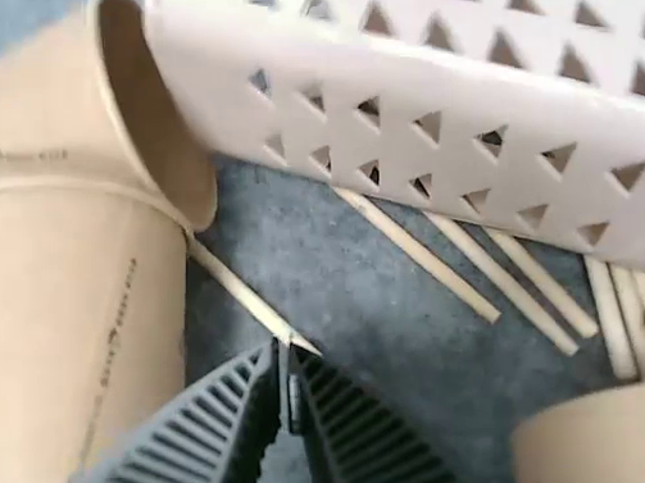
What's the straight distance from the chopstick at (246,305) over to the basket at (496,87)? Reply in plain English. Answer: The 3D distance between the chopstick at (246,305) and the basket at (496,87) comes to 10.1 cm.
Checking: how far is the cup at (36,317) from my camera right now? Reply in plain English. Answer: The distance from the camera to the cup at (36,317) comes out to 12.7 cm.
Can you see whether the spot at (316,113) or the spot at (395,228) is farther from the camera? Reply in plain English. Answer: Measured from the camera, the farther of the spot at (316,113) and the spot at (395,228) is the spot at (395,228).
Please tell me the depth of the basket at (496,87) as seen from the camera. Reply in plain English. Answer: The basket at (496,87) is at a depth of 13.7 cm.
